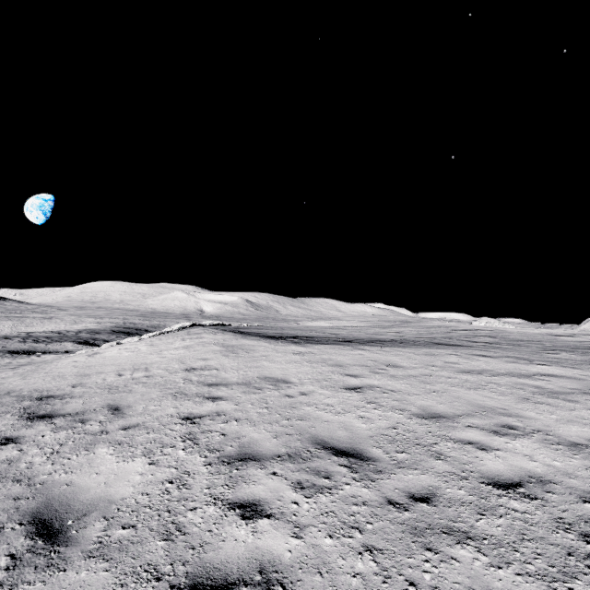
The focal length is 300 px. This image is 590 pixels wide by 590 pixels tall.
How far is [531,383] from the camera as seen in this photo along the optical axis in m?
8.64

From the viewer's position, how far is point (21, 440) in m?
6.12

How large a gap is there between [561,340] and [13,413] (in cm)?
2368

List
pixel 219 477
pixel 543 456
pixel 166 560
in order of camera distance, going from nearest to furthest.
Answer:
pixel 166 560
pixel 219 477
pixel 543 456

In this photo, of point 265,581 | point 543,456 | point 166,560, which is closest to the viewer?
point 265,581

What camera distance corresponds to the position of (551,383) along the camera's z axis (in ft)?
28.4

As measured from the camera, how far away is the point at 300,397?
7.59m

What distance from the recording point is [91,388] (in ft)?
31.3

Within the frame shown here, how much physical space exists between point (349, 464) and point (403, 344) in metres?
10.9

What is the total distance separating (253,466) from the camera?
184 inches

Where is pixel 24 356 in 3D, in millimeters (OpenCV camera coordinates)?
(-27215, 6166, 29672)

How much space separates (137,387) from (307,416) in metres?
5.80

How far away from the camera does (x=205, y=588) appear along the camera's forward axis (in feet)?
9.09

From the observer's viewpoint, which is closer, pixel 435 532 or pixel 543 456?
pixel 435 532

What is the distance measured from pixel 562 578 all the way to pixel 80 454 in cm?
697

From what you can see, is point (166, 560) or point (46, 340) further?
point (46, 340)

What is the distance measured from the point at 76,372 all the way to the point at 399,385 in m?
12.2

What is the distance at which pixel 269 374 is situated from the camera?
9.50 m

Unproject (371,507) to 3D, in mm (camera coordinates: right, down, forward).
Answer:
(979, 2735, 3797)

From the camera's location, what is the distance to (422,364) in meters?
10.4

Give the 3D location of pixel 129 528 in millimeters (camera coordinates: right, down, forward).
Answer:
(-2006, 2833, 3576)

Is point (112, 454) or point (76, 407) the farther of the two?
point (76, 407)

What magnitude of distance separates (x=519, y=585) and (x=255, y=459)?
3467 mm
